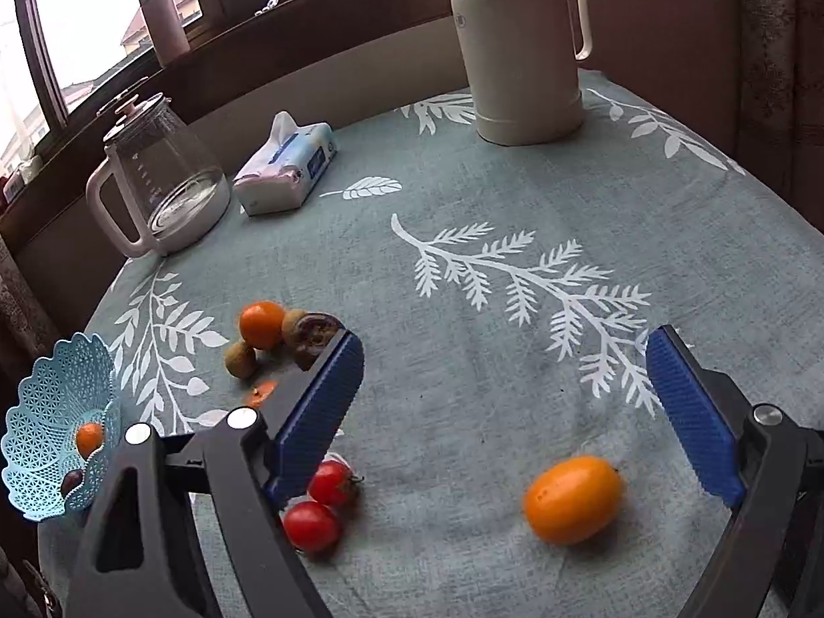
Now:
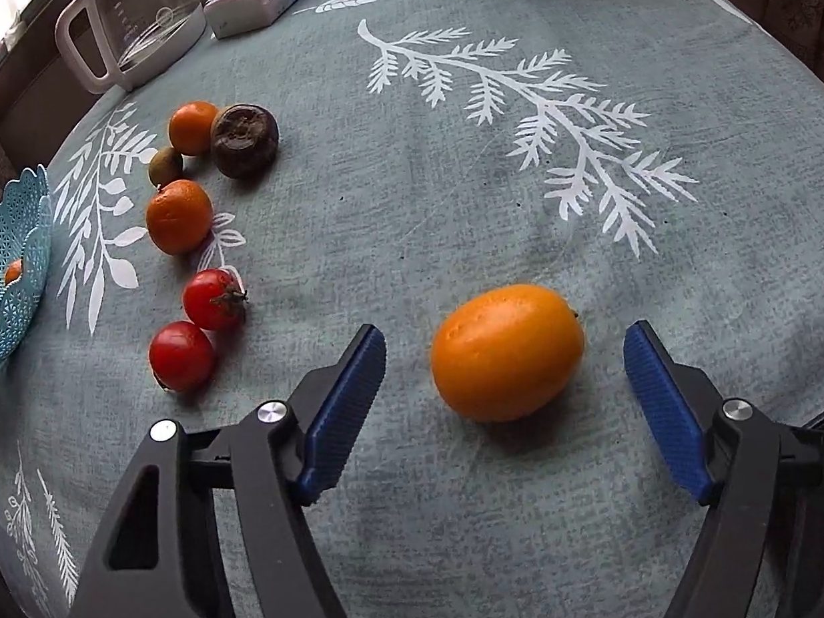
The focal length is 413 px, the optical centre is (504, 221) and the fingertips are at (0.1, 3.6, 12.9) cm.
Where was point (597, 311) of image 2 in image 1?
[629, 460]
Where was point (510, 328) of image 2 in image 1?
[576, 486]
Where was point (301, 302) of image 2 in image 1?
[408, 480]
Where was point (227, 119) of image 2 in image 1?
[302, 328]
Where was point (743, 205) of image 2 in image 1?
[729, 356]
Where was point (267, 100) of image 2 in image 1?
[324, 297]
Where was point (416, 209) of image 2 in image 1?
[485, 402]
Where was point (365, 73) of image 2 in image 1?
[410, 274]
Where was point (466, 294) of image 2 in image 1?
[536, 461]
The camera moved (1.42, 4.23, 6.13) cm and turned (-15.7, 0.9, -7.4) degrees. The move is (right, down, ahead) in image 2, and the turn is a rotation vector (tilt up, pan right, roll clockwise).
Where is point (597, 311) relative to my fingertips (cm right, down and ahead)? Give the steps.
Same point in image 1: (629, 460)
Lens distortion: too large to triangulate
Depth ≈ 13.7 cm
Right of the camera ≈ 3.2 cm
Down from the camera ≈ 3.1 cm
From the fingertips = (right, down, depth) - fingertips = (3.2, 3.1, 13.7) - (0.1, 3.6, 12.9) = (3.1, -0.5, 0.8) cm
Would closing now pinch that exact spot? maybe
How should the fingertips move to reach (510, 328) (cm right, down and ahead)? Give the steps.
Same point in image 1: (576, 486)
Lens distortion: too large to triangulate
Depth ≈ 10.4 cm
Right of the camera = (x - centre x) · depth / focal length = (510 - 504) · 10.4 / 413 = 0.2 cm
Down from the camera = (y - centre y) · depth / focal length = (328 - 221) · 10.4 / 413 = 2.7 cm
From the fingertips = (right, down, depth) - fingertips = (0.2, 2.7, 10.4) - (0.1, 3.6, 12.9) = (0.1, -0.9, -2.5) cm
Would closing now pinch that exact spot? maybe
